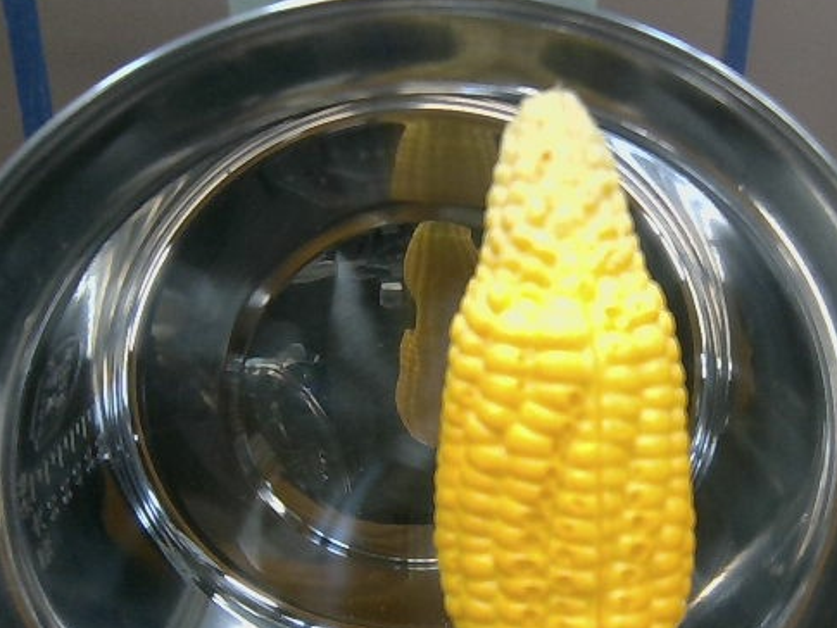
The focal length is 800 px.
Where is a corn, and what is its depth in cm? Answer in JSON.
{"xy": [565, 487], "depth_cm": 12.2}
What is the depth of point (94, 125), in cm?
14.7
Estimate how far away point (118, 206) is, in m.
0.16
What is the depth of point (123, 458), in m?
0.24
